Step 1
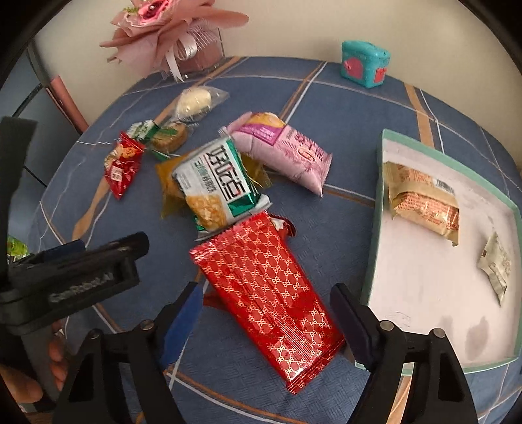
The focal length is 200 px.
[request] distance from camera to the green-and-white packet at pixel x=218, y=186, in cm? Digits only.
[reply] 15
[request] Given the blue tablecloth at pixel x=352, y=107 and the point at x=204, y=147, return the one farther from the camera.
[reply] blue tablecloth at pixel x=352, y=107
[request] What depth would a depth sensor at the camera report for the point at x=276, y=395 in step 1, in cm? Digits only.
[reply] 11
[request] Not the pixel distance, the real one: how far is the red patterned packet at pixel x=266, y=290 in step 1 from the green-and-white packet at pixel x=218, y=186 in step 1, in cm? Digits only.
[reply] 8
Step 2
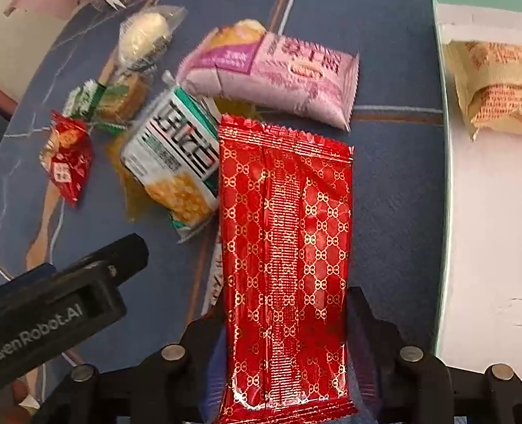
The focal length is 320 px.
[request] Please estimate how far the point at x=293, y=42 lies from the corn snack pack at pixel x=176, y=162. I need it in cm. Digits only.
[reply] 9
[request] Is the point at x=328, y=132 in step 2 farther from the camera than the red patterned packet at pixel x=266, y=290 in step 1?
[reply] Yes
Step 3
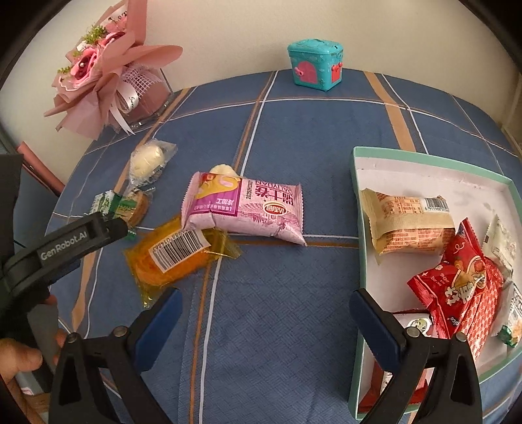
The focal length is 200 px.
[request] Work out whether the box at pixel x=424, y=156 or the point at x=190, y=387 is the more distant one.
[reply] box at pixel x=424, y=156
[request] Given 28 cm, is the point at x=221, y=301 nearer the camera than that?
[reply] Yes
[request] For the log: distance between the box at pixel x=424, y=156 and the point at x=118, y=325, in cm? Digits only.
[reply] 39
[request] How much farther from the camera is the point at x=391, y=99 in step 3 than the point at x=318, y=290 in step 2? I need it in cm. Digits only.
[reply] 12
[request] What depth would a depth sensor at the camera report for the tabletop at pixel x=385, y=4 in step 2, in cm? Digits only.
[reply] 19
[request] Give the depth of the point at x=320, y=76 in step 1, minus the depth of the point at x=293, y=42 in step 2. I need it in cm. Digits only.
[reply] 13
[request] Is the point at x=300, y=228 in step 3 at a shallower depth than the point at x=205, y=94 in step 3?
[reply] Yes
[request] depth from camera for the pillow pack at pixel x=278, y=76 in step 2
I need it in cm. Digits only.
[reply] 15
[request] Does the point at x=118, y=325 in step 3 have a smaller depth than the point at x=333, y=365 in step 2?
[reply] No
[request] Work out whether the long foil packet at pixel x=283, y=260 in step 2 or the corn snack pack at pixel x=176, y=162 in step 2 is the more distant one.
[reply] corn snack pack
